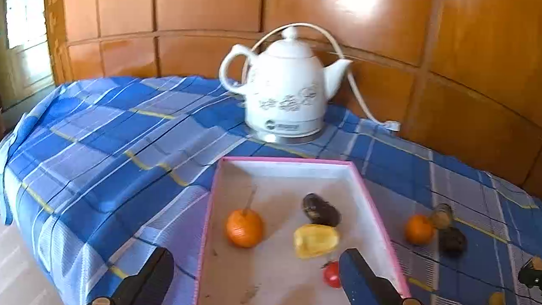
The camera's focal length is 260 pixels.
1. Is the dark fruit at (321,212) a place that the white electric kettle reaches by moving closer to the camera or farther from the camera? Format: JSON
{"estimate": "closer"}
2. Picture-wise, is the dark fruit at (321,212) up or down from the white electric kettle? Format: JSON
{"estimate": "down"}
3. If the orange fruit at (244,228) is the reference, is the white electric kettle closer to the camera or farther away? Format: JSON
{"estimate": "farther"}
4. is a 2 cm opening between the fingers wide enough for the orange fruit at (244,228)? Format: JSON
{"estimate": false}
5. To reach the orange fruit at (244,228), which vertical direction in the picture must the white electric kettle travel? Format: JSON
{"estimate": "down"}
